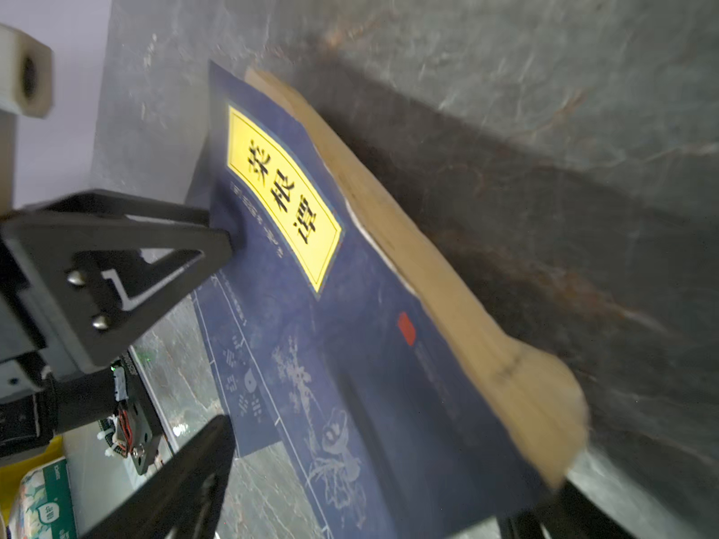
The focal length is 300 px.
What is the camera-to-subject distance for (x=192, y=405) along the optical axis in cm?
27.4

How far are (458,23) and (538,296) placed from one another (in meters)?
0.109

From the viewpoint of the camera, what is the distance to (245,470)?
0.742ft

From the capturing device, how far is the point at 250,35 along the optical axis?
207 mm

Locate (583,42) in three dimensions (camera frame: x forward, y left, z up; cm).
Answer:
(10.1, -7.5, 7.2)

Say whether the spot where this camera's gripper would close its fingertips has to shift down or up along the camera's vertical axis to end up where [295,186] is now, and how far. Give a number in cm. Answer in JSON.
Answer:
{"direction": "up", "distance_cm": 8.0}

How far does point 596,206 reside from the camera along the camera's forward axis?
101 mm

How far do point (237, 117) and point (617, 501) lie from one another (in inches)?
8.13

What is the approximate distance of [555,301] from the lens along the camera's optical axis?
0.109 m

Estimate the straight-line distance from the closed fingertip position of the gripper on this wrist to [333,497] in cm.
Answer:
5.8

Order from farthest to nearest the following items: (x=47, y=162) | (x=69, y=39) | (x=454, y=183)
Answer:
(x=47, y=162) > (x=69, y=39) > (x=454, y=183)

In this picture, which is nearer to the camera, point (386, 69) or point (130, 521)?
point (130, 521)

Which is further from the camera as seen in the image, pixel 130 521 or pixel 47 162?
pixel 47 162

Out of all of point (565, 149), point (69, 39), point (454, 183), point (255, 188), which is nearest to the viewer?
point (565, 149)

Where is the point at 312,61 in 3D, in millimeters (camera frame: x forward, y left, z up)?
(173, 28, 114)

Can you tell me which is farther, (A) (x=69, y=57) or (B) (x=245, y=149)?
(A) (x=69, y=57)

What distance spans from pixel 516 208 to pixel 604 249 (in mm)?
30

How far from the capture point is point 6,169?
0.140 m

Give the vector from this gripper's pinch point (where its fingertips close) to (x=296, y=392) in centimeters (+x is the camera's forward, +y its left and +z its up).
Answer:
(5.4, 2.9, -0.9)

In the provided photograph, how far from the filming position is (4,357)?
0.120m

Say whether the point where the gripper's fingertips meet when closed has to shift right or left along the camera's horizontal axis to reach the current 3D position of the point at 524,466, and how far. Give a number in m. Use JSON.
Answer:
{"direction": "right", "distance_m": 0.039}

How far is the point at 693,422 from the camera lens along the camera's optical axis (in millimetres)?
90

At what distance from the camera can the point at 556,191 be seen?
0.107 meters

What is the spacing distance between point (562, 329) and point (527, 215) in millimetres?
40

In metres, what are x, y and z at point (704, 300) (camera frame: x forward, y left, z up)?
(0.088, -0.098, -0.008)

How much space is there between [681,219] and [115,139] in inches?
20.30

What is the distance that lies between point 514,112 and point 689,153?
0.051 metres
